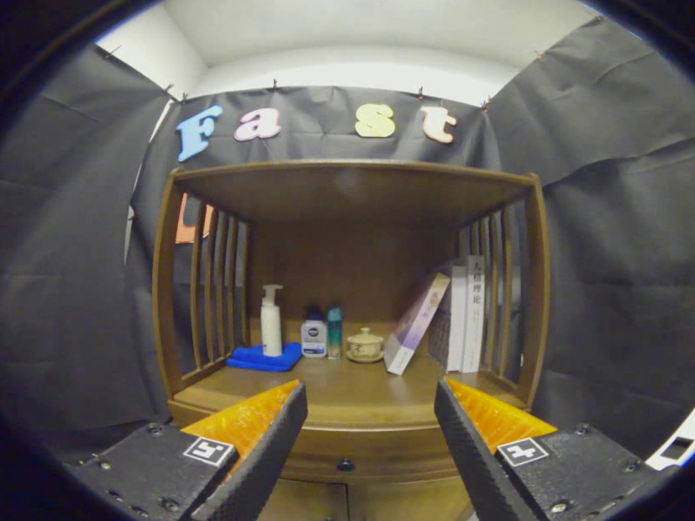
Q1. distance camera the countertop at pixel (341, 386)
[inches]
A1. about 17.0 in

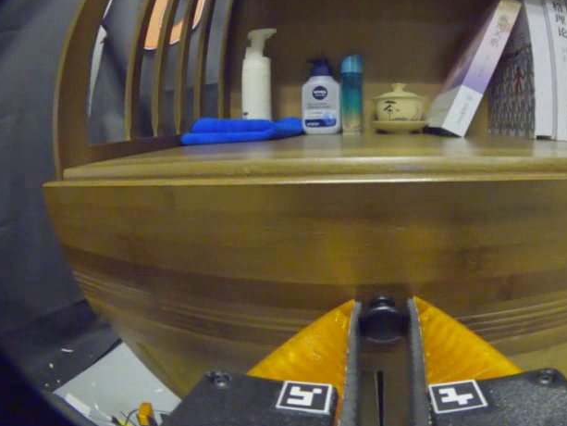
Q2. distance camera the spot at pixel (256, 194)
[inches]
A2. about 6.1 in

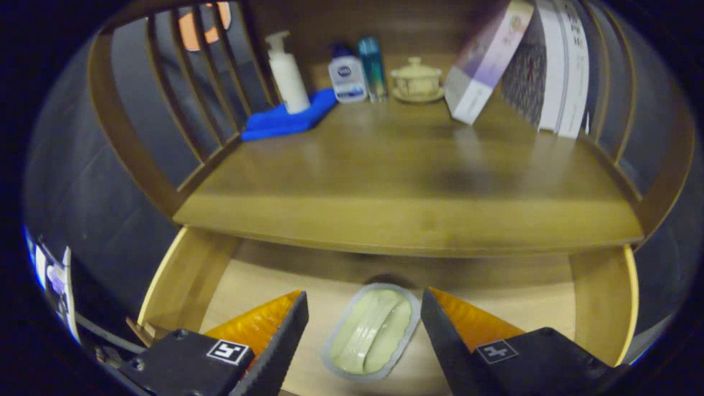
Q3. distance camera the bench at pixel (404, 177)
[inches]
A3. about 7.7 in

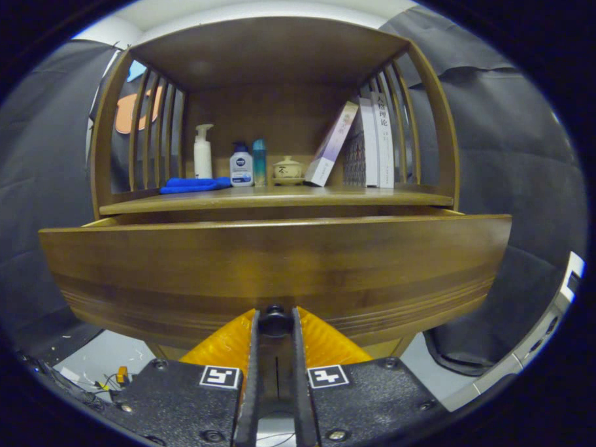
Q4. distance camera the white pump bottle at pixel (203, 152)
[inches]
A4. about 18.0 in

